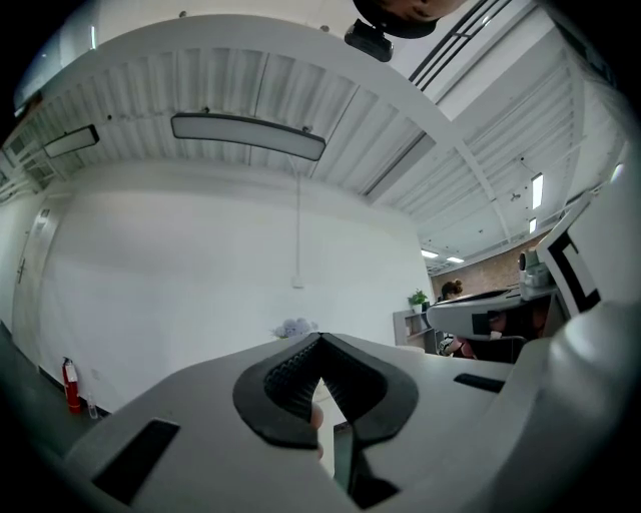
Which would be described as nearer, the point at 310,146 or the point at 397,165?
the point at 310,146

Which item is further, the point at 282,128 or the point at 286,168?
the point at 286,168

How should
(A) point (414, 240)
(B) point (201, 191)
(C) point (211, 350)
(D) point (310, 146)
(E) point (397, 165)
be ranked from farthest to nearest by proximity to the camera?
(A) point (414, 240), (E) point (397, 165), (B) point (201, 191), (D) point (310, 146), (C) point (211, 350)

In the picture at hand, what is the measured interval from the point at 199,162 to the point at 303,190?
121.2 cm

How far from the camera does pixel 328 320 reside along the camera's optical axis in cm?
117.8

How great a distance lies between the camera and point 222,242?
41.73 inches

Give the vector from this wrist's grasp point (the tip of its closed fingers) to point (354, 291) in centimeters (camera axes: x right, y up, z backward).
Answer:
(28.4, -26.4, -126.7)

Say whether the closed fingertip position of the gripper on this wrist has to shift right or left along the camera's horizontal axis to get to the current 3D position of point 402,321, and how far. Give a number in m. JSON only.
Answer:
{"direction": "right", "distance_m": 0.796}

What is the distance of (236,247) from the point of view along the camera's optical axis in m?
1.094

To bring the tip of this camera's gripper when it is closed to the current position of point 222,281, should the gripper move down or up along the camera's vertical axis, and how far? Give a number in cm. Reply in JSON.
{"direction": "down", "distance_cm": 11.9}

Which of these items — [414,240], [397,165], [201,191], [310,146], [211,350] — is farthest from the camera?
[414,240]

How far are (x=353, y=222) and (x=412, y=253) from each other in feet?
3.473

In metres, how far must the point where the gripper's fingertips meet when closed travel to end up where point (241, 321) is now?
1.069

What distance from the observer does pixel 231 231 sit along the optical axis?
1.121 m

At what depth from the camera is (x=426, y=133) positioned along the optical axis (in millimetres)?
1098

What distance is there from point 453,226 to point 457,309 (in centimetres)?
404.2

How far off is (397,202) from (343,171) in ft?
3.624

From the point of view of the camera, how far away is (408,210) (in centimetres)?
238.3

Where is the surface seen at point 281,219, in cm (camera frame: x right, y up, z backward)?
(-37.8, 34.6, -135.1)

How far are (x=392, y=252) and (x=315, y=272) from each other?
1.087 metres

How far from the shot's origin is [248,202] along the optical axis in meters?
1.274

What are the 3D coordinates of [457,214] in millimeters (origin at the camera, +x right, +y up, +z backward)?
(2721, 859, -2409)

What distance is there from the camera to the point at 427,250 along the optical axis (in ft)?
10.383

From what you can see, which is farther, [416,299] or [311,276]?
[416,299]

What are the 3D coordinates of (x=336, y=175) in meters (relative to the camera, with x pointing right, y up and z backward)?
(0.163, 1.002, -1.722)

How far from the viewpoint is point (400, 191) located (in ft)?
6.445

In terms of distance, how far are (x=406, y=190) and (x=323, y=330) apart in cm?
213.0
